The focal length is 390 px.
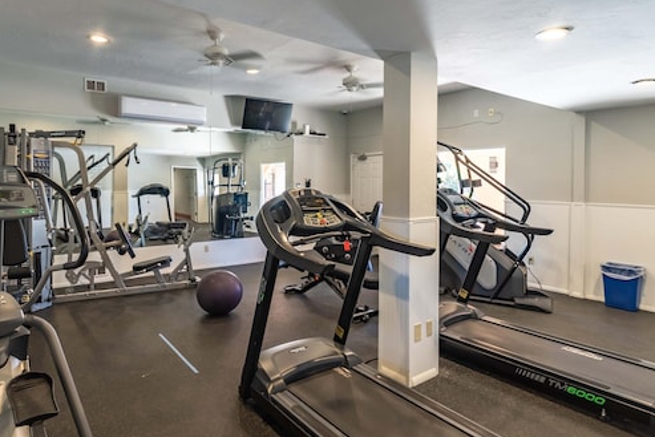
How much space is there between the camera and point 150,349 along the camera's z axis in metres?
3.26

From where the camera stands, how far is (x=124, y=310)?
4185 mm

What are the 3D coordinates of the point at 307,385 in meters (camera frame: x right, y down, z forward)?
(-0.14, 1.02, 2.45)

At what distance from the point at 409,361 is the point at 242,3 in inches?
99.5

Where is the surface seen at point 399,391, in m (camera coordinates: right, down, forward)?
(0.41, 1.01, 2.41)

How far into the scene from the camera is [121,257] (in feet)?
17.8

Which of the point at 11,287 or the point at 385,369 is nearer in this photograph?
the point at 385,369

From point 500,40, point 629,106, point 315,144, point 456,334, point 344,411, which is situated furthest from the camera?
point 315,144

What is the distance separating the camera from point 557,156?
5.40 m

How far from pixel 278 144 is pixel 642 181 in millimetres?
5213

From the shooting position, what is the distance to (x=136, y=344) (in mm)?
3345

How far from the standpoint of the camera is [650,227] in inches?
192

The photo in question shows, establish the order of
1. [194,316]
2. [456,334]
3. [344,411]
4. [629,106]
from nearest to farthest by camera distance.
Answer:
[344,411]
[456,334]
[194,316]
[629,106]

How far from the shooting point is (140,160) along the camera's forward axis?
18.7ft

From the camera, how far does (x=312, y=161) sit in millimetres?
7526

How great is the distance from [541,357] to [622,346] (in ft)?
4.36

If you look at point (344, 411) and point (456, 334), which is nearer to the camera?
point (344, 411)

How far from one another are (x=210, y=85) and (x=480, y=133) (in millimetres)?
4093

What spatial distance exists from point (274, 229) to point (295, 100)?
16.1 feet

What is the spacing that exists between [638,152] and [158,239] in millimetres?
6436

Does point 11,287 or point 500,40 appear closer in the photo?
point 500,40

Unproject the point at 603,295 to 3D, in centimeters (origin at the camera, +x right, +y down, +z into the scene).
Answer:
(329, 90, 511)

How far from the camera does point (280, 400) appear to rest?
2.28m
